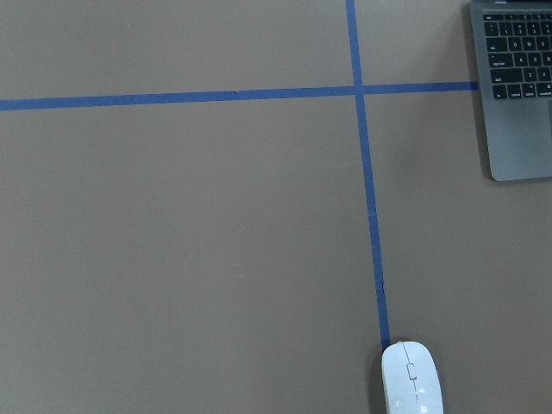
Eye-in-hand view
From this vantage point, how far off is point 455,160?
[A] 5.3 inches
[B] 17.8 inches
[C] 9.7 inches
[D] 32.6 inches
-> B
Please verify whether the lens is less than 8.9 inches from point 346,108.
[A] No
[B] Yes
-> A
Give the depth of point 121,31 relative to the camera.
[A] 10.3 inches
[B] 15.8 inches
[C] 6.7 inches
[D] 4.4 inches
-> B
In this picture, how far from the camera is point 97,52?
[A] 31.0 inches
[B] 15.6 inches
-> B
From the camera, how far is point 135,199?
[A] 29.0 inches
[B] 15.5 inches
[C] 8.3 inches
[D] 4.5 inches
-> B
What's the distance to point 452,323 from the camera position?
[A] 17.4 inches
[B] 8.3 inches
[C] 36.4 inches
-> A
